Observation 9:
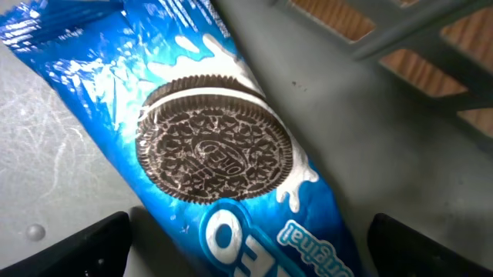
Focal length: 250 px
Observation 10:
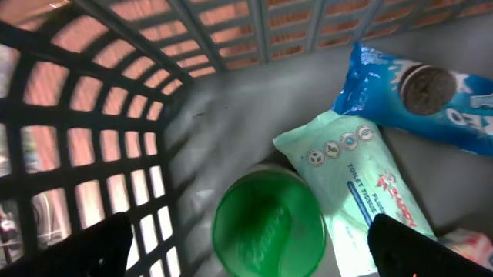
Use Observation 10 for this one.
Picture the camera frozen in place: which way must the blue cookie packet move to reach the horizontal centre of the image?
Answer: Left.
